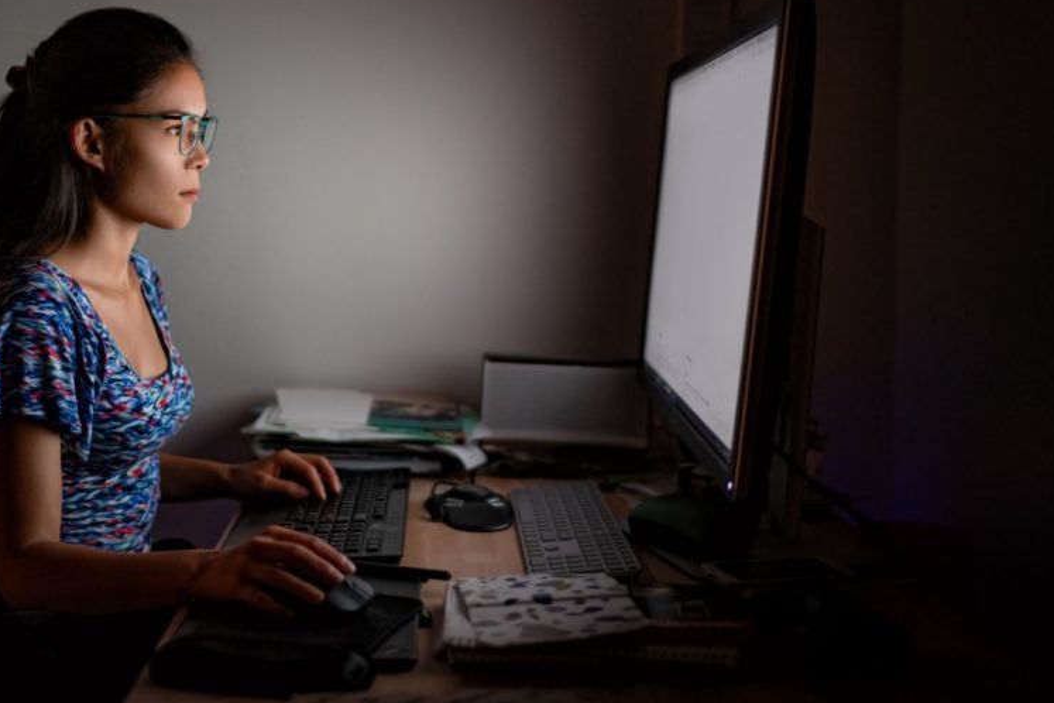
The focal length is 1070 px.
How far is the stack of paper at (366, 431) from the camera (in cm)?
166.8
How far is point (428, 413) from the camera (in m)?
1.768
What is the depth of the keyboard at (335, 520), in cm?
132.3
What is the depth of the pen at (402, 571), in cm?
110.9
